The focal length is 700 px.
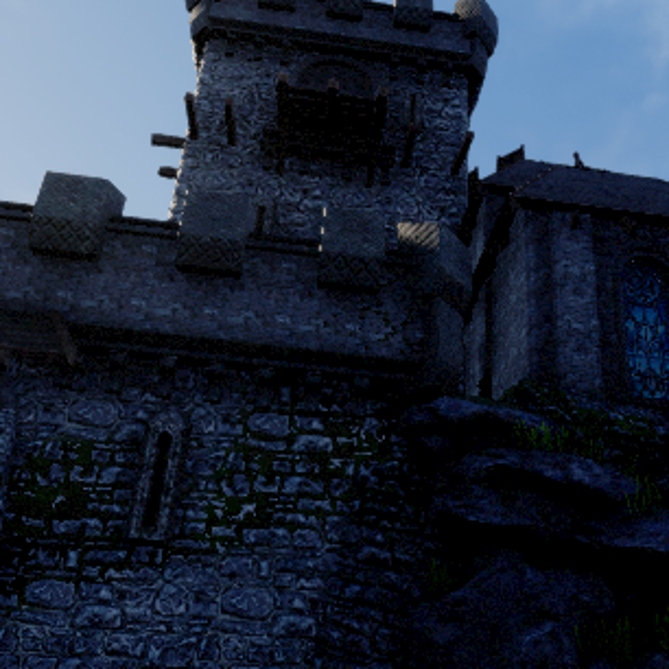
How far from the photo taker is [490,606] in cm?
1190

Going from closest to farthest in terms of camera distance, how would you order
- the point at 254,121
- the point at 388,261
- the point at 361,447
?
the point at 361,447
the point at 388,261
the point at 254,121

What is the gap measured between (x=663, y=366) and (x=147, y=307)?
1161 centimetres

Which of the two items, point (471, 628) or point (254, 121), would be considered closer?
point (471, 628)

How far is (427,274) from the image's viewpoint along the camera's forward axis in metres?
15.5

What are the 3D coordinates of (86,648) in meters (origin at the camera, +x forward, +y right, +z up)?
(11.98, -4.36, -5.57)

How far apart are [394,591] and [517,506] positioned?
2820mm

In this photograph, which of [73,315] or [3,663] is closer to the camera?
[3,663]

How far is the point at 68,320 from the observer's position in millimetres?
14639

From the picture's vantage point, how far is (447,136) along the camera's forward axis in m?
26.1

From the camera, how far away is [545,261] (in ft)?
54.6

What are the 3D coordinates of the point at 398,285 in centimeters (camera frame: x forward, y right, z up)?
(1568, 147, 102)

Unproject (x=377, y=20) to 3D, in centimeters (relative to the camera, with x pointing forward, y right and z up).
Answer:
(2801, 172, 1158)

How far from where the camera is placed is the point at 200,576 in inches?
500

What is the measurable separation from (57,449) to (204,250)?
5.03 m

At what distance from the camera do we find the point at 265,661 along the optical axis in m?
12.0

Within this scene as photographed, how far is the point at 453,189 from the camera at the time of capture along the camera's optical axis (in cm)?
2498

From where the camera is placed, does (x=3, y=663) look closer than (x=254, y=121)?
Yes

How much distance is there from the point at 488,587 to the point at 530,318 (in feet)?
21.1

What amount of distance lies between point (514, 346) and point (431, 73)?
1487 centimetres

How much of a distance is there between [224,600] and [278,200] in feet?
48.9

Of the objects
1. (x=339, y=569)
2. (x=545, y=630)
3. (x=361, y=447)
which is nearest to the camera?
(x=545, y=630)

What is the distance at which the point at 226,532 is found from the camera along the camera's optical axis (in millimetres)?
13143
